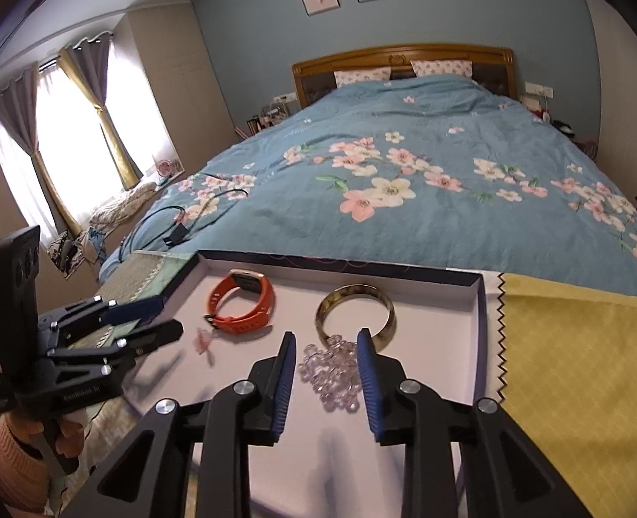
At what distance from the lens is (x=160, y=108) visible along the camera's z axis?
176.5 cm

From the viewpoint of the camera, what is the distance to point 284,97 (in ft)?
7.045

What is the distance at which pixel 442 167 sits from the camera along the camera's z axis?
1.875 ft

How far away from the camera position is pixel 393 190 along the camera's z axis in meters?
0.465

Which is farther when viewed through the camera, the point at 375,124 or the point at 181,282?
the point at 375,124

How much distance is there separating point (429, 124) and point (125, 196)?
230.4 centimetres

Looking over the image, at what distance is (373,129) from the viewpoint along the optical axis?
76.4 cm

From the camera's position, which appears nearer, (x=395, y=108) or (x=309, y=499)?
(x=309, y=499)

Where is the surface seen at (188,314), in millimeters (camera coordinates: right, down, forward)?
(-142, 59, 255)

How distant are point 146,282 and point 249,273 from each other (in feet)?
0.728

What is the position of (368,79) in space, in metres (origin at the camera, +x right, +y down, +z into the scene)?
(0.350, -1.319, 1.557)

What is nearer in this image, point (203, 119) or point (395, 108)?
point (395, 108)

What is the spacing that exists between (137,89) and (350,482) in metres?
2.864

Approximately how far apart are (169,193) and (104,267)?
0.420m

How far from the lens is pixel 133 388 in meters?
0.194

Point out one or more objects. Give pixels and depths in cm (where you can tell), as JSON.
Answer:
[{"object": "clear pink bead bracelet", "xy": [330, 373]}, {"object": "white floor", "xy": [430, 349], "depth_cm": 16.4}, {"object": "orange watch", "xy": [242, 301], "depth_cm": 24.9}, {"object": "brown bangle", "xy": [355, 316]}, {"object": "yellow cloth", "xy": [579, 363]}, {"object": "charm", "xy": [204, 342], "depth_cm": 21.5}]

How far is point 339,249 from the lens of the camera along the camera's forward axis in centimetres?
41.4

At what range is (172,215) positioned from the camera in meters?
0.766
